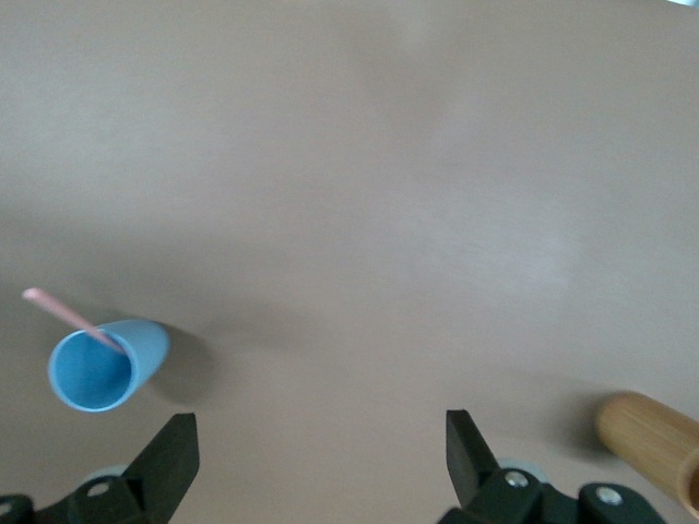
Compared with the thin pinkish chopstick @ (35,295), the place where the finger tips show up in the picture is lower.
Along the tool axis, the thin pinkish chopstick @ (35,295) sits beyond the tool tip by 18.6cm.
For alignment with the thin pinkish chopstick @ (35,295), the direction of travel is left.
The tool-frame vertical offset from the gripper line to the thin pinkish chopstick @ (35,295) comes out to 1.3cm up.
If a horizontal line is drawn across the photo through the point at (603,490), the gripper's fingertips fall above it.
